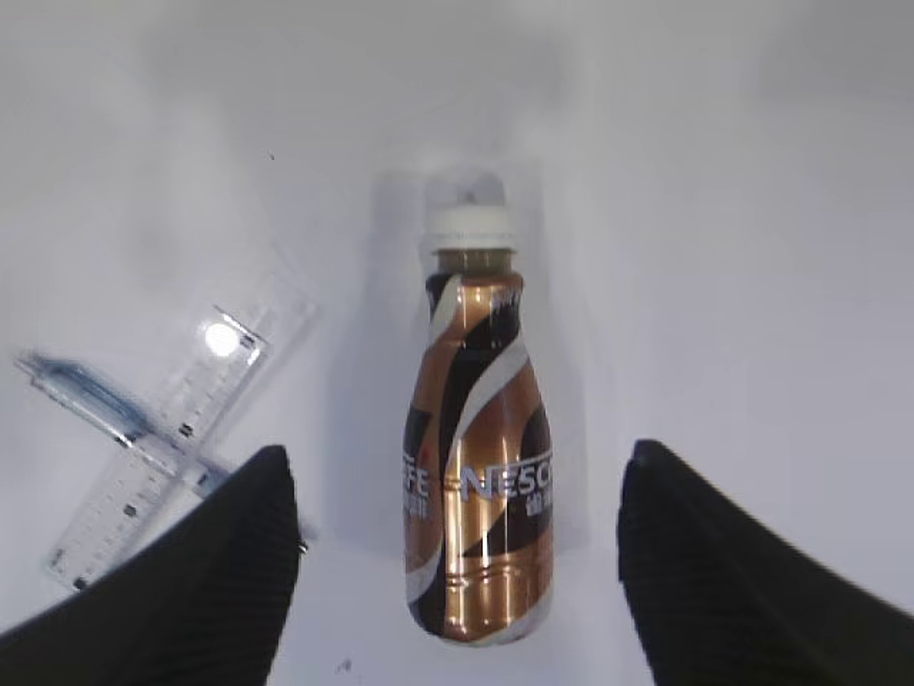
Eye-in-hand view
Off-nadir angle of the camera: 11°
